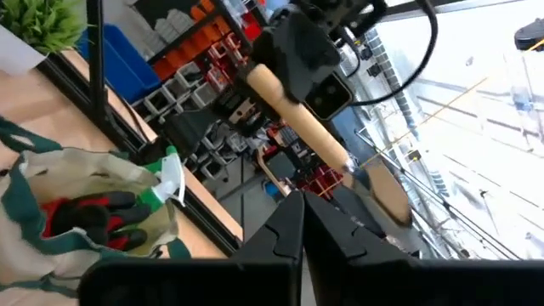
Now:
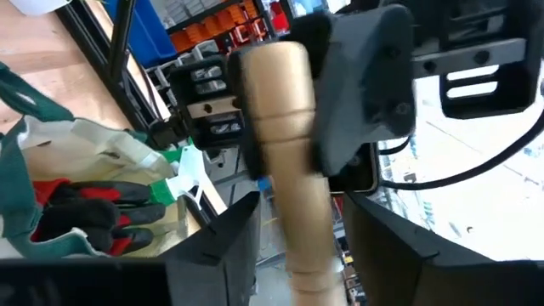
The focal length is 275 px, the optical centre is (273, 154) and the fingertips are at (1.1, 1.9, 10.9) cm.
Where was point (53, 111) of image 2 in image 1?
[45, 145]
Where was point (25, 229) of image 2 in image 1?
[36, 229]
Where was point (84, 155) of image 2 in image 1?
[78, 178]
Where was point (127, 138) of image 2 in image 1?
[111, 158]
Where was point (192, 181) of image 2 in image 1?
[175, 185]
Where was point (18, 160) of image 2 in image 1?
[23, 184]
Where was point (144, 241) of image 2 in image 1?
[140, 239]
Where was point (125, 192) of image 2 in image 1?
[114, 198]
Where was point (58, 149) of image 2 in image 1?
[55, 175]
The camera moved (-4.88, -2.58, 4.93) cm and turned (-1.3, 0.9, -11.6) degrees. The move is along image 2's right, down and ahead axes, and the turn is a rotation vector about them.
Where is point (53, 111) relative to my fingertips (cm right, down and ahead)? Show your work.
In image 1: (45, 145)
Lens distortion: small, but there's too little parallax to triangulate reliably
Depth by eye ≈ 19.3 cm
Right of the camera ≈ -15.7 cm
Down from the camera ≈ -3.0 cm
From the fingertips = (right, down, depth) - fingertips = (-15.7, -3.0, 19.3) - (1.1, 1.9, 10.9) = (-16.8, -4.9, 8.4) cm
Between the fingers? no
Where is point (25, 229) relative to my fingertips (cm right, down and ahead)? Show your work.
In image 1: (36, 229)
Lens distortion: small
Corrected for the turn = (36, 229) rotated by (1.3, -0.9, 11.6) degrees = (20, 173)
Parallax in y = 173 - 229 = -56 px
Pixels from centre = 173 - 154 = 19 px
Depth = (focal length * move down - pixels from centre * move ahead) / parallax = (275 * (-2.58) - 19 * 4.93) / (-56) = (-709.5 - 93.67) / (-56) = -803.17 / (-56) = 14.3 cm
Right of the camera ≈ -13.1 cm
Down from the camera ≈ 4.0 cm
From the fingertips = (right, down, depth) - fingertips = (-13.1, 4.0, 14.3) - (1.1, 1.9, 10.9) = (-14.2, 2.1, 3.4) cm
Between the fingers? no
